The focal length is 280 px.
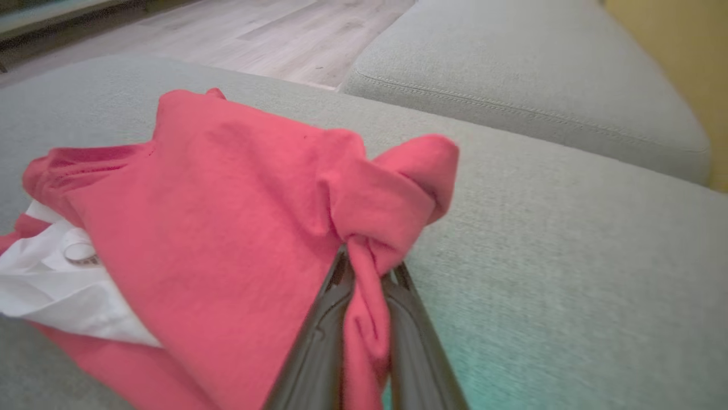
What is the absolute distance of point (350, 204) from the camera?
0.284 feet

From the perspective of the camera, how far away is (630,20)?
72.8cm

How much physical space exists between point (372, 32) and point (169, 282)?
72.60 inches

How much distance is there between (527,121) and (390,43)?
0.838ft

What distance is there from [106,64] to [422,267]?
485mm

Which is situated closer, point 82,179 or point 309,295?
point 309,295

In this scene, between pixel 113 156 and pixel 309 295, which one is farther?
pixel 113 156

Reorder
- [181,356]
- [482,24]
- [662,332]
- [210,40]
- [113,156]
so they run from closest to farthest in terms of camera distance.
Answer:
[181,356] < [662,332] < [113,156] < [482,24] < [210,40]

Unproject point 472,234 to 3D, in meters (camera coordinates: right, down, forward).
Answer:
(0.062, 0.003, 0.162)

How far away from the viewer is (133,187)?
0.124m

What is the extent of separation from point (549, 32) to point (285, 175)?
0.615 m

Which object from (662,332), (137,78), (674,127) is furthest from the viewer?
(674,127)

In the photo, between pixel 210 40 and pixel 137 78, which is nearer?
pixel 137 78

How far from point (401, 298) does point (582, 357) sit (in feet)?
0.337

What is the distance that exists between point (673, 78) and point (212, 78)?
2.604ft

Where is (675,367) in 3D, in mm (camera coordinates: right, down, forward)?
(139, 62, 118)

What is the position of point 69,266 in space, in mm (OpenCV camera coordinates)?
(-119, 15, 109)

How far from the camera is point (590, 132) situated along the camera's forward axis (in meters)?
0.361

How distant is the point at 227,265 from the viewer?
95mm

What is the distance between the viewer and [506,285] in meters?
0.142

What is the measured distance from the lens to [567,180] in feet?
0.689

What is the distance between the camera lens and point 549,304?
0.444 ft

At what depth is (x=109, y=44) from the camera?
1.388 metres
